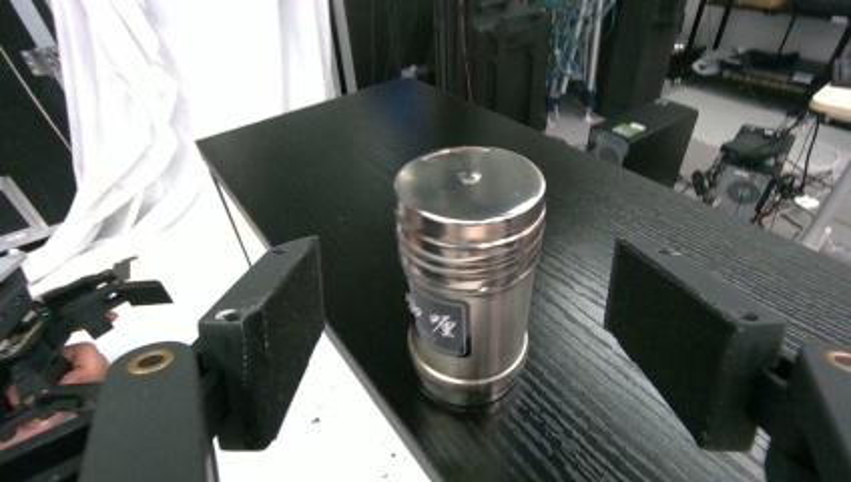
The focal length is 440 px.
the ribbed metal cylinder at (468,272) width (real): 3.6 cm.
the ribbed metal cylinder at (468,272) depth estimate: 11.3 cm.
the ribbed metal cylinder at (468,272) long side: 8.7 cm.
